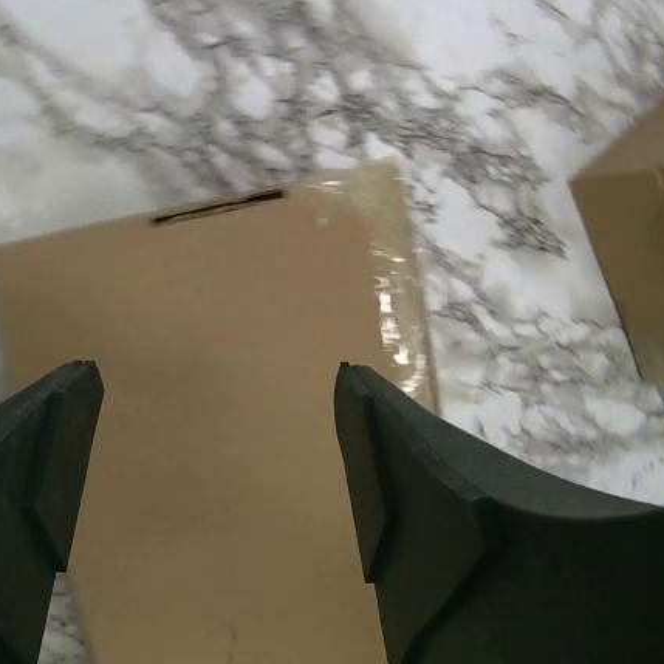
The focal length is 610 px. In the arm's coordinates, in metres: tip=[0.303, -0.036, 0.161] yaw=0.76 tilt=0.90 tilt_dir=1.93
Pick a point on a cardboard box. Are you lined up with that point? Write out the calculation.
Cardboard box: pixel (657, 198)
Where the gripper would land if lowered straight down: (120, 336)
Offset right in the image ~ 0.334 m
Offset up in the image ~ 0.067 m
Image right, in the arm's axes = (cos(yaw), sin(yaw)) = (cos(0.76), sin(0.76)) = (0.725, 0.689)
Image up, in the arm's axes = (-sin(yaw), cos(yaw)) = (-0.689, 0.725)
Move = offset right * image right + offset up * image up = 0.334 * (0.725, 0.689) + 0.067 * (-0.689, 0.725) = (0.196, 0.279) m
Target = tip + move = (0.303, -0.036) + (0.196, 0.279) = (0.499, 0.243) m
Length of the move = sqrt(0.196**2 + 0.279**2) = 0.341 m
Lined up (within 0.02 m)? 0.341 >= 0.02, so no
